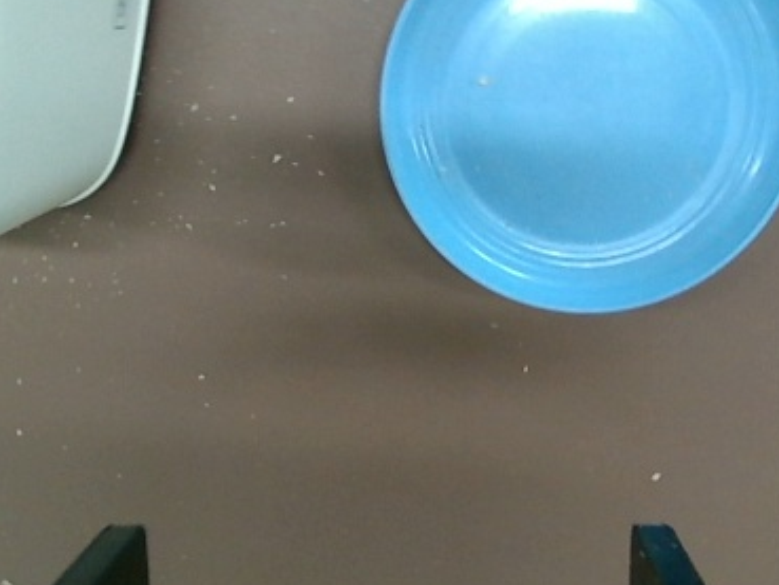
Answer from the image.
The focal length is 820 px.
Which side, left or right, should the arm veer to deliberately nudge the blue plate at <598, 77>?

right

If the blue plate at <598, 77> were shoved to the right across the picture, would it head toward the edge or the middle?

the edge

